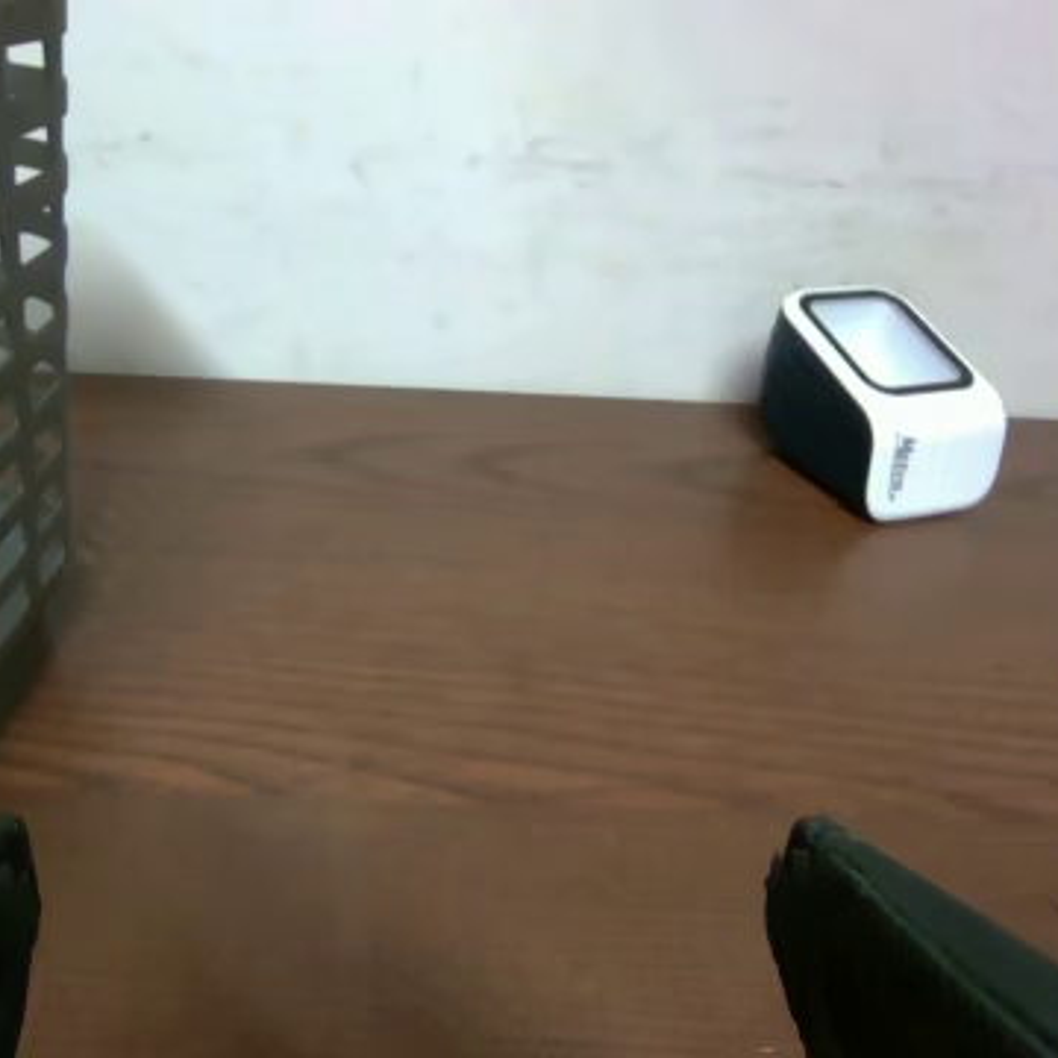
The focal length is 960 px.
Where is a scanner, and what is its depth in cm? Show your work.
Location: (889, 442)
Edge pixels: (776, 312), (971, 507)
Span in the image = sqrt((971 - 776)^2 + (507 - 312)^2) = 276 px
Actual span ≈ 14.4 cm
Depth = focal length * actual span / span in the image = 960 * 14.4 / 276 = 50.1 cm
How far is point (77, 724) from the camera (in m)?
0.34
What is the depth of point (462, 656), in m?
0.39
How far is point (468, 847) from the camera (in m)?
0.30
